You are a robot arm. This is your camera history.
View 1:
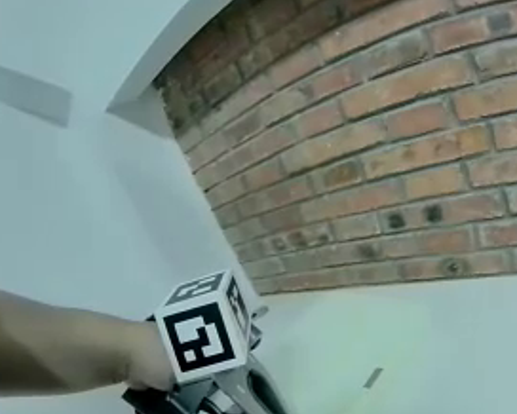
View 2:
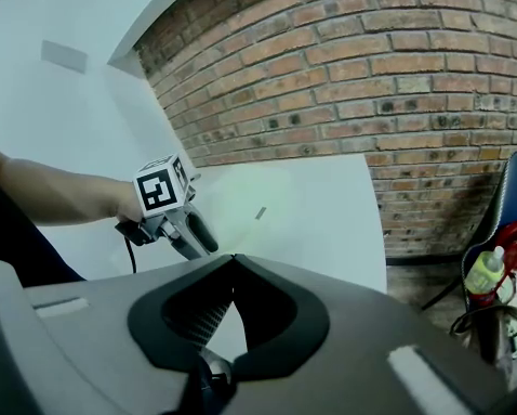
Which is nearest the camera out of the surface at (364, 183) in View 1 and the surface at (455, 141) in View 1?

Of the surface at (364, 183) in View 1 and the surface at (455, 141) in View 1, the lower depth value goes to the surface at (455, 141) in View 1.

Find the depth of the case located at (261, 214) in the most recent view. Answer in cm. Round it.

The case located at (261, 214) in the most recent view lies at roughly 46 cm from the camera.

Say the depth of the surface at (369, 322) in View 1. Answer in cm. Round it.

The camera is separated from the surface at (369, 322) in View 1 by 49 cm.

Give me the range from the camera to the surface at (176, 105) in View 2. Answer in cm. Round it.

Seen from the camera, the surface at (176, 105) in View 2 lies at a depth of 57 cm.

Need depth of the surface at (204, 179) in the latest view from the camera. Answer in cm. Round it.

Along the camera's viewing axis, the surface at (204, 179) in the latest view is 71 cm out.

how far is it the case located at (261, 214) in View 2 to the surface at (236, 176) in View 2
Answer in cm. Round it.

distance from the case located at (261, 214) in View 2 to the surface at (236, 176) in View 2 is roughly 25 cm

